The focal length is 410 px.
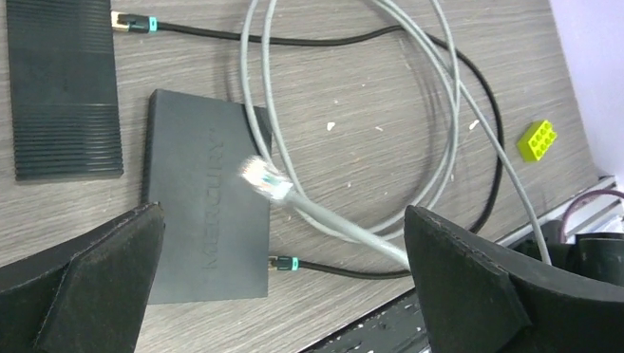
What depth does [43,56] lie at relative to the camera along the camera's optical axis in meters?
0.26

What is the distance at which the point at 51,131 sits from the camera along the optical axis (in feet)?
0.85

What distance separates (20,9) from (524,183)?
60.6 centimetres

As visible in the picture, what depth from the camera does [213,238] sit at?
312 millimetres

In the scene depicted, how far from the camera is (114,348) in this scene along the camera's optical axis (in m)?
0.11

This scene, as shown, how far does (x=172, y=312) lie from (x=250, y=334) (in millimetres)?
70

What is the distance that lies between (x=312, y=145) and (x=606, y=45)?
1.861 ft

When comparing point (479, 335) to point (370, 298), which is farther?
point (370, 298)

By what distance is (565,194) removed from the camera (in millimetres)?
648

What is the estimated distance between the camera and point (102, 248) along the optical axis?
0.10 meters

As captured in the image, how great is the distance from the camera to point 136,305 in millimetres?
121

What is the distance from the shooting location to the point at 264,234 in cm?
33.7

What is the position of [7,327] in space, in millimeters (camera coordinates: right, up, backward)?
(-50, -25, -64)

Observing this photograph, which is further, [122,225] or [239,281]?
[239,281]

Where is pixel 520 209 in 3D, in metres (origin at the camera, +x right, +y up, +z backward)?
(0.283, -0.044, -0.576)

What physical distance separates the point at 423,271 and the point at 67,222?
0.26 meters

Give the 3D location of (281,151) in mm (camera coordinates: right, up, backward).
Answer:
(-27, 22, -354)

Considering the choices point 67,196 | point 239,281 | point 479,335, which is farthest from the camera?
point 239,281

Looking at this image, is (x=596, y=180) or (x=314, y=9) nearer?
(x=314, y=9)

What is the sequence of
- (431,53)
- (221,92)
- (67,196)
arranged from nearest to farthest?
(67,196) → (221,92) → (431,53)

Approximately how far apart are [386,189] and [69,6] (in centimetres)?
33.1

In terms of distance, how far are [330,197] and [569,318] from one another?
34.2 centimetres

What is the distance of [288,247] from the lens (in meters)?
0.38
